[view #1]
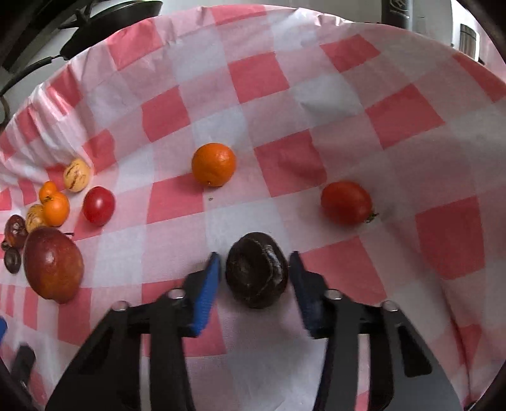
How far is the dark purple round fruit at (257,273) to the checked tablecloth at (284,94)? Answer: 6.5 inches
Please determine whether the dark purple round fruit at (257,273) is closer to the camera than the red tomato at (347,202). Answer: Yes
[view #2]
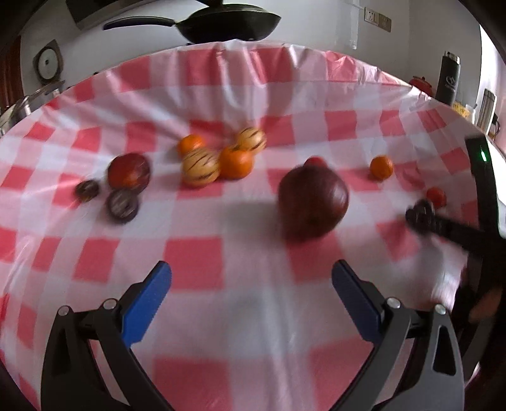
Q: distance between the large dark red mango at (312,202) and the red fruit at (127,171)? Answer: 7.9 inches
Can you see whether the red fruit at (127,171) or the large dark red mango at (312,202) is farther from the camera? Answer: The red fruit
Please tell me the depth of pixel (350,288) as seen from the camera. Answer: 3.3 inches
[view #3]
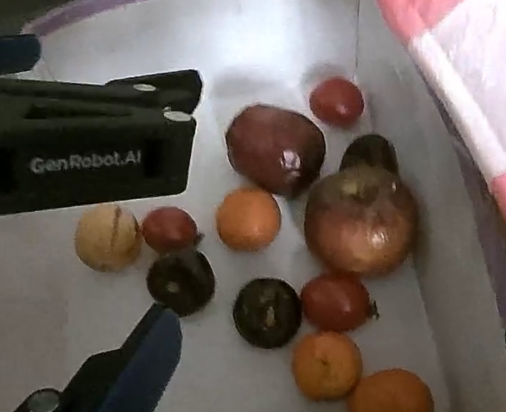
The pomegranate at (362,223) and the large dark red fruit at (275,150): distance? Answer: 3.0 inches
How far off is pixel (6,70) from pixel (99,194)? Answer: 5.3 inches
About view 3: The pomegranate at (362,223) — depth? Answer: 9.2 inches
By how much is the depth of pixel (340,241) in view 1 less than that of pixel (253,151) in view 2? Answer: 5.2 inches
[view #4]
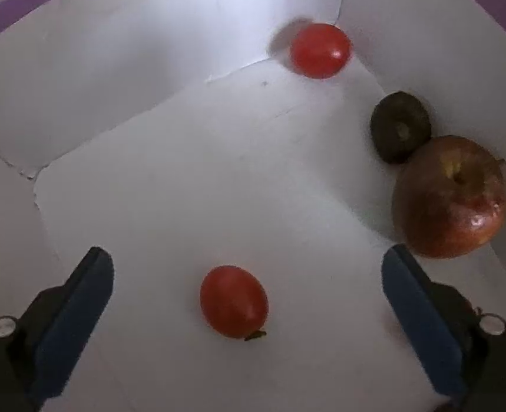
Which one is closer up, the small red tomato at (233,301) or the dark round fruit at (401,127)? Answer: The small red tomato
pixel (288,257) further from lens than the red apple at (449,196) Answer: Yes
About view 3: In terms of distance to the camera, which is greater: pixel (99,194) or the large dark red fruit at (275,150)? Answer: The large dark red fruit at (275,150)
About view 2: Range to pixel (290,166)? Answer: 10.5 inches
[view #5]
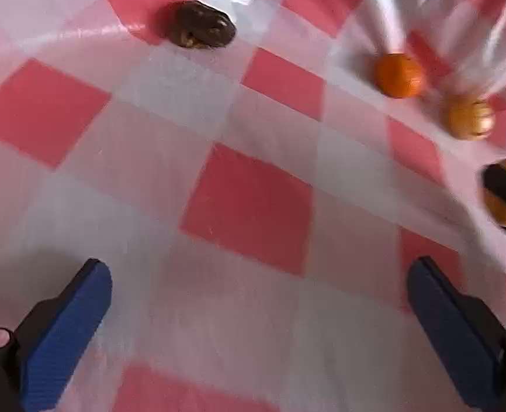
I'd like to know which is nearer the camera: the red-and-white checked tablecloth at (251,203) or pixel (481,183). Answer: The red-and-white checked tablecloth at (251,203)
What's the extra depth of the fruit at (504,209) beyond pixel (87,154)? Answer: 2.0 inches
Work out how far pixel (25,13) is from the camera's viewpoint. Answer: 5.3 inches
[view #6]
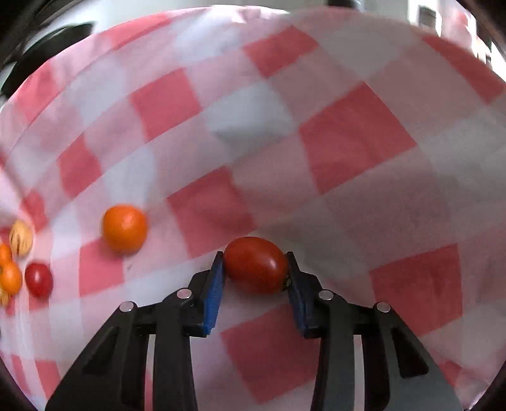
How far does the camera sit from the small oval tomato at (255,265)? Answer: 3.9 inches
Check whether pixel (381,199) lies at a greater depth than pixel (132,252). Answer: No
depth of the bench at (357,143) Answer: 3.3 inches
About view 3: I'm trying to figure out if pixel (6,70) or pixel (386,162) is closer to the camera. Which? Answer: Pixel (6,70)
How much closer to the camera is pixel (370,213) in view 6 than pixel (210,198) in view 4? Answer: 4.8 inches
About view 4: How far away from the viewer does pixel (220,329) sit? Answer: 6.7 inches
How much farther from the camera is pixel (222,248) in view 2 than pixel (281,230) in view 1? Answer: 1.1 inches
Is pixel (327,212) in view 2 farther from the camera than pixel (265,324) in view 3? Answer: No
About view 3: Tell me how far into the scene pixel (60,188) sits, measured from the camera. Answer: 3.9 inches
